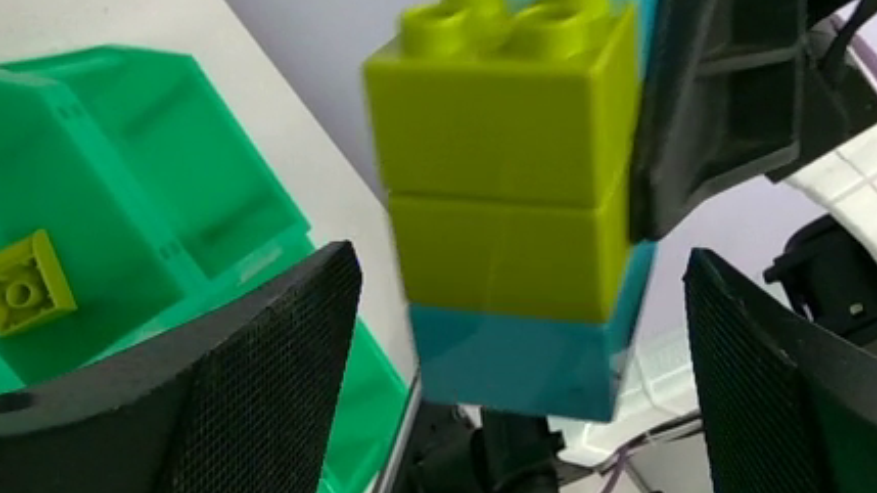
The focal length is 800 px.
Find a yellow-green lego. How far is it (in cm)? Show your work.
Location: (23, 283)
Opposite edges: (7, 247), (38, 323)
Apparent size = √((38 - 7)² + (323 - 247)²) = 82 px
Real size ≈ 4.3 cm
Depth = focal length × real size / apparent size = 800 × 4.3 / 82 = 42.0 cm
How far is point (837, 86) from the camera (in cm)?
31.0
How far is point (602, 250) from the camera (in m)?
0.107
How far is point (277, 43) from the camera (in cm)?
78.9
